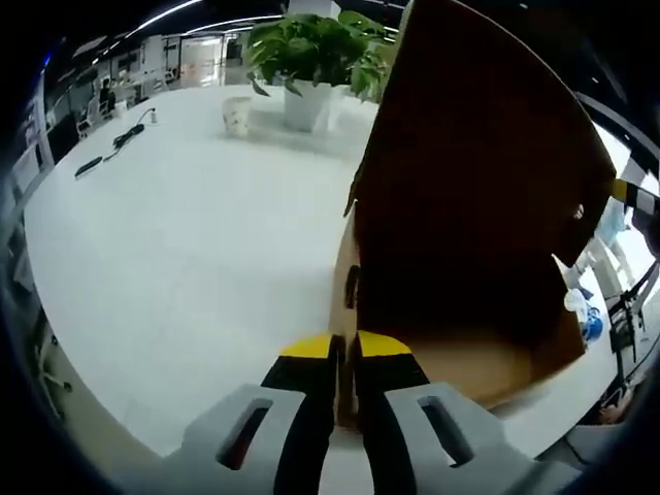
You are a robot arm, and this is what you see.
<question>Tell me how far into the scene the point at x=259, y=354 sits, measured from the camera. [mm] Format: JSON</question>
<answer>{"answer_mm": 157}</answer>
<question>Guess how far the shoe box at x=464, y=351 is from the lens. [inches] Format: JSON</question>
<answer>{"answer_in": 7.2}</answer>
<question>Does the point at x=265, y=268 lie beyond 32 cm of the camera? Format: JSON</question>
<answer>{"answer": false}</answer>
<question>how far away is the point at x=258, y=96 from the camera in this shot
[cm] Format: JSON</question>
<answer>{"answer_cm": 67.6}</answer>
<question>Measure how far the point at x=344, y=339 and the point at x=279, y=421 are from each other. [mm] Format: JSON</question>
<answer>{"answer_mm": 66}</answer>
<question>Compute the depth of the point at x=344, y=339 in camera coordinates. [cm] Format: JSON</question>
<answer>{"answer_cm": 10.7}</answer>
